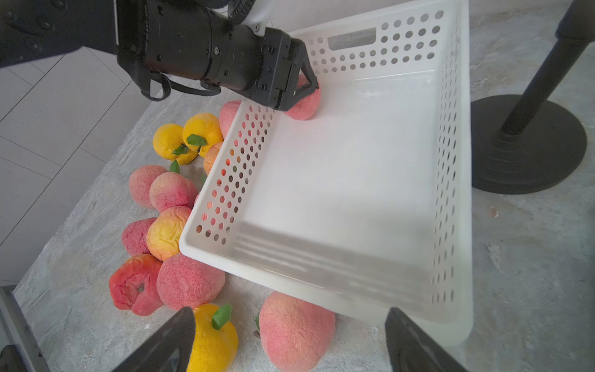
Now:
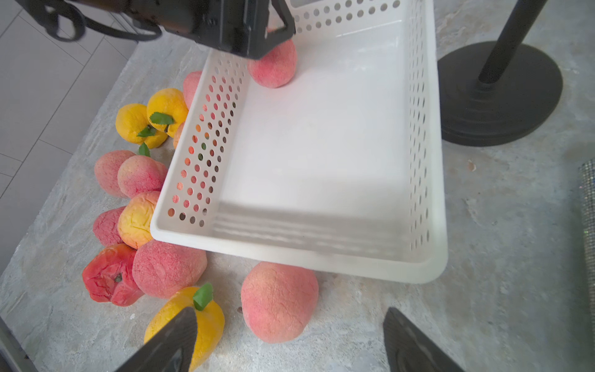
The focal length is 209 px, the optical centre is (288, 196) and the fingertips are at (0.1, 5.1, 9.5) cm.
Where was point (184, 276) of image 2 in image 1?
[205, 293]
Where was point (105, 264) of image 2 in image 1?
[131, 273]
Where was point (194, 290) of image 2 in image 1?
[215, 309]
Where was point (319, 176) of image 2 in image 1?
[341, 209]
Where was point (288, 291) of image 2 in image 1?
[307, 321]
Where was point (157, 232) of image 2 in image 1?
[185, 248]
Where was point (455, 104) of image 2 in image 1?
[477, 151]
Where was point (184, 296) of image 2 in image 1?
[203, 313]
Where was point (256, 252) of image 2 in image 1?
[274, 282]
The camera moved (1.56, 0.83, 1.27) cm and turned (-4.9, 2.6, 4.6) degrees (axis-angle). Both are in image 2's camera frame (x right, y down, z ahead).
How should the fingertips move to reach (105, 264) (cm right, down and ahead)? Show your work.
Match in image 1: (131, 273)
Lens distortion: small
Corrected for the turn = (131, 273) rotated by (4.9, -2.6, -4.6) degrees = (127, 268)
Parallax in x = 127 − 105 = 22 px
Pixels from centre = 127 − 288 = -161 px
Depth = (focal length × move right − pixels from centre × move ahead) ÷ parallax = (209 × 1.56 − (-161) × 1.27) ÷ 22 = (326.04 − (-204.47)) ÷ 22 = 530.51 ÷ 22 = 24.1 cm
Right of the camera ≈ -21.2 cm
Down from the camera ≈ 7.3 cm
Offset = (right, down, depth) − fingertips = (-21.2, 7.3, 24.1) − (0.1, 5.1, 9.5) = (-21.3, 2.2, 14.6) cm
Would the fingertips close on that exact spot? no
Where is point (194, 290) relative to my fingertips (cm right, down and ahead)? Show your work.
Match in image 1: (215, 309)
Lens distortion: small, but non-square pixels can throw off triangulation
Estimated depth ≈ 23.1 cm
Right of the camera ≈ -10.4 cm
Down from the camera ≈ 9.7 cm
Offset = (right, down, depth) − fingertips = (-10.4, 9.7, 23.1) − (0.1, 5.1, 9.5) = (-10.5, 4.6, 13.6) cm
Would the fingertips close on that exact spot? no
